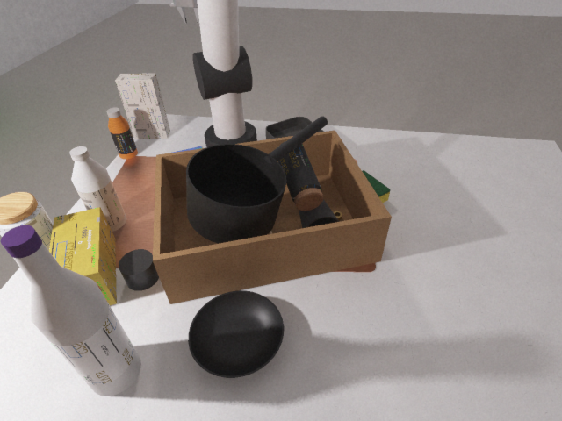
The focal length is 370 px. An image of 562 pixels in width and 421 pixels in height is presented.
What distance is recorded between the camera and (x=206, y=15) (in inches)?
29.98

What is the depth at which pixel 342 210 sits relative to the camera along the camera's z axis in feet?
2.723

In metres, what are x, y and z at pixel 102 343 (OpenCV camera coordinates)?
(-0.227, 0.169, 0.479)

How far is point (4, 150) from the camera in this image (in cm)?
238.9

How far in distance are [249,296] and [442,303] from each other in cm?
33.7

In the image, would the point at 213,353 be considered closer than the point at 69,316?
No

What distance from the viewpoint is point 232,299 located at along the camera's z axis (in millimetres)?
645

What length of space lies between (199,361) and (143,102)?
722 mm

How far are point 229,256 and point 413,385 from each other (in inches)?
13.44

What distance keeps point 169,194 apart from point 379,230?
0.449 meters

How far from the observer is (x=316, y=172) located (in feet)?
3.003

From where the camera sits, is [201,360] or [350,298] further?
[350,298]

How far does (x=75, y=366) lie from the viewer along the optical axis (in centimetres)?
48.9

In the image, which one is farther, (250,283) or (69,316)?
(250,283)

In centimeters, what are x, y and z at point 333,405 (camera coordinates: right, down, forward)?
(7.5, 28.0, 53.3)

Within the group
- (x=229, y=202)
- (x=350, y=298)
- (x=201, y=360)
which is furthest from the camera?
(x=229, y=202)

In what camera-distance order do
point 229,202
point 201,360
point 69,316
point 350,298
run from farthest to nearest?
point 229,202 > point 350,298 > point 201,360 > point 69,316

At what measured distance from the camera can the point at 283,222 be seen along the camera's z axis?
31.73 inches

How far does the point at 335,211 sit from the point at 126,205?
0.476 m

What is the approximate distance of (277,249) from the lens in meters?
0.631

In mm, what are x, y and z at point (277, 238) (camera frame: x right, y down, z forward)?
(-5, 46, 613)

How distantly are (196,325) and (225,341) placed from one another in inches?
2.10

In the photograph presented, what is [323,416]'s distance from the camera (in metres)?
0.523
